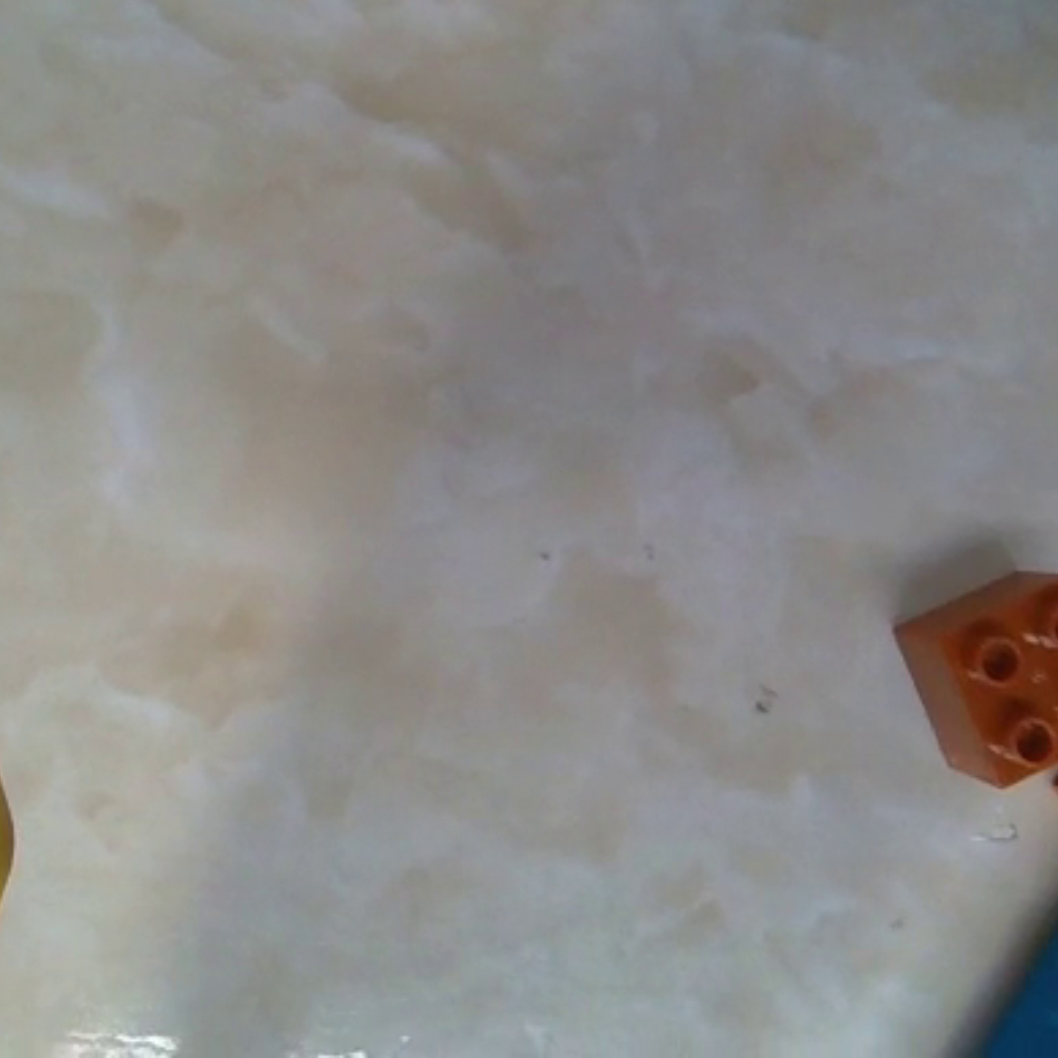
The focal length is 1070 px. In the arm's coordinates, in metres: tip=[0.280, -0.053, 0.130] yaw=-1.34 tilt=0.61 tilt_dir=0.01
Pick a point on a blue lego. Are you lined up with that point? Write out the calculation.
Blue lego: at (1056, 1018)
Going straight down, the gripper lands at: (444, 672)
Gap right in the image ~ 0.117 m
Gap up in the image ~ -0.066 m
Image right, in the arm's axes = (cos(yaw), sin(yaw)) = (cos(-1.34), sin(-1.34)) = (0.229, -0.973)
Image up, in the arm's axes = (-sin(yaw), cos(yaw)) = (0.973, 0.229)
Move = gap right * image right + gap up * image up = 0.117 * (0.229, -0.973) + (-0.066) * (0.973, 0.229) = (-0.037, -0.129) m
Goal = tip + move = (0.280, -0.053) + (-0.037, -0.129) = (0.243, -0.182) m
Length of the move = sqrt((-0.037)**2 + (-0.129)**2) = 0.134 m
Lined up (within 0.02 m)? 0.134 >= 0.02, so no
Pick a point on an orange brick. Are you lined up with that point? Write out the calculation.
Orange brick: at (1015, 675)
Going straight down, the gripper lands at: (444, 672)
Gap right in the image ~ 0.105 m
Gap up in the image ~ 0.000 m
Image right, in the arm's axes = (cos(yaw), sin(yaw)) = (cos(-1.34), sin(-1.34)) = (0.229, -0.973)
Image up, in the arm's axes = (-sin(yaw), cos(yaw)) = (0.973, 0.229)
Move = gap right * image right + gap up * image up = 0.105 * (0.229, -0.973) + 0.000 * (0.973, 0.229) = (0.024, -0.102) m
Goal = tip + move = (0.280, -0.053) + (0.024, -0.102) = (0.304, -0.155) m
Length of the move = sqrt(0.024**2 + (-0.102)**2) = 0.105 m
Lined up (within 0.02 m)? 0.105 >= 0.02, so no
